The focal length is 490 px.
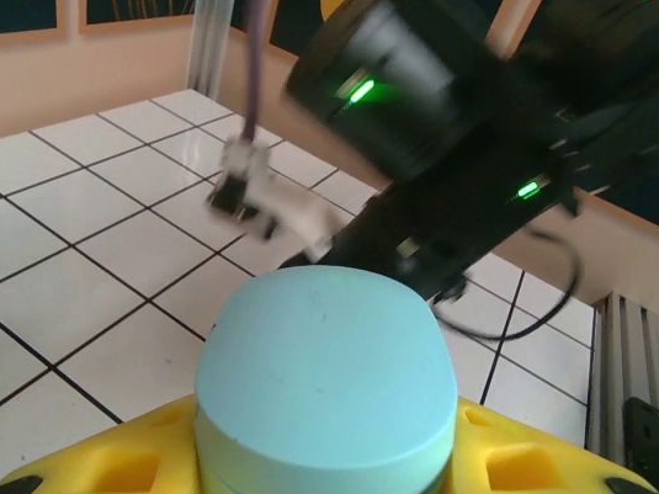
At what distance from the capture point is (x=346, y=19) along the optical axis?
0.185 meters

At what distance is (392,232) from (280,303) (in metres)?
0.153

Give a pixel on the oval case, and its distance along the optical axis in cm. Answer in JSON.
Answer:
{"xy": [328, 399], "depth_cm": 6.3}

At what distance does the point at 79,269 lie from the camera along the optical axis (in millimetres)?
437

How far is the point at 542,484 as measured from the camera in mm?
68

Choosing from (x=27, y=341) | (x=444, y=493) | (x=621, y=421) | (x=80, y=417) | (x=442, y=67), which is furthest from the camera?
(x=621, y=421)

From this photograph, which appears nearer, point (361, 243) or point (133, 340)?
point (361, 243)

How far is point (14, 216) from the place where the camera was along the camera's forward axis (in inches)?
18.14

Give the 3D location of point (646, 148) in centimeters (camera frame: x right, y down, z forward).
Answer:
(11.3, -3.5, 17.8)

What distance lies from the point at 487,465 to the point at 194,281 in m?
0.430

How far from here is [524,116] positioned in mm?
184

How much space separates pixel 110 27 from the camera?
632 mm

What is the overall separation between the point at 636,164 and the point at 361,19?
114mm

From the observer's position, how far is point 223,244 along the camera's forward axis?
52.6cm

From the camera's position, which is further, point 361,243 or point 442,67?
point 361,243

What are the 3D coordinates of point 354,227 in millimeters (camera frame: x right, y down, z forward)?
(12, -10, 243)

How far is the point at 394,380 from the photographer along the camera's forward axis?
6.8 cm
